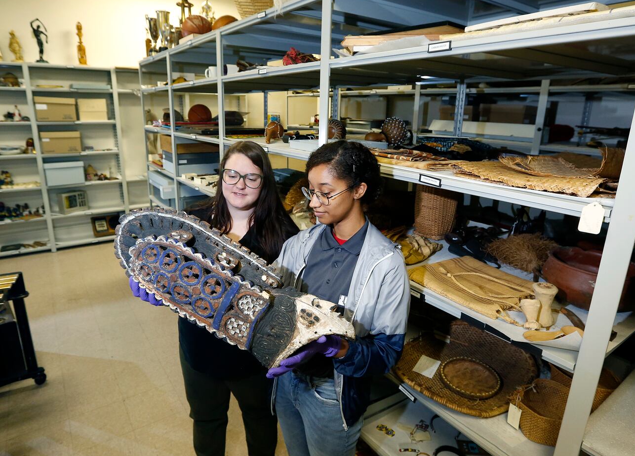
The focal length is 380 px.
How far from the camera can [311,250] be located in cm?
135

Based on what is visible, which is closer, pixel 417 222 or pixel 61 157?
pixel 417 222

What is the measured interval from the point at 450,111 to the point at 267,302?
3850 mm

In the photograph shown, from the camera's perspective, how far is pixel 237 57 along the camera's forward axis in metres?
3.25

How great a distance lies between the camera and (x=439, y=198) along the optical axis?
1.66 meters

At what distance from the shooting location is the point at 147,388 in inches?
95.5

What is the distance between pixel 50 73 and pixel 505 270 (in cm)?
537

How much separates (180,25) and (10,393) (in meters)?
3.20

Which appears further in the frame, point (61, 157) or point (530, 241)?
point (61, 157)

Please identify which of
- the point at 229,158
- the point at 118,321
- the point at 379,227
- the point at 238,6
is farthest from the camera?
the point at 118,321

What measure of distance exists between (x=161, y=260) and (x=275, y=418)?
1043 millimetres

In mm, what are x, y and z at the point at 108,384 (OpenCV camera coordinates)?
(-1378, 1026, 2453)

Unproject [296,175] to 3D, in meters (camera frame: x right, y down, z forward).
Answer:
(-0.16, -0.39, 2.79)

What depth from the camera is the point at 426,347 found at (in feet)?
5.87

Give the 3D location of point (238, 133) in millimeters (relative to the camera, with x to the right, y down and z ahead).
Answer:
(-631, -758, 2985)

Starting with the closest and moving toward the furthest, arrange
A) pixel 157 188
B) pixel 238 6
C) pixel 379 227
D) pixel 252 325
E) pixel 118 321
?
pixel 252 325 < pixel 379 227 < pixel 238 6 < pixel 118 321 < pixel 157 188

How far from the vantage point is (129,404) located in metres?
2.29

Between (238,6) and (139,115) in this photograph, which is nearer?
(238,6)

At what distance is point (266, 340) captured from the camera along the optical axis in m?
1.02

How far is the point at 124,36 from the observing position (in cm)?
481

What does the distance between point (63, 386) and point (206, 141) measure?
6.68ft

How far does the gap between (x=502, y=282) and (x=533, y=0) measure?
1257 millimetres

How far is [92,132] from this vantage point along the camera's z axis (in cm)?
491
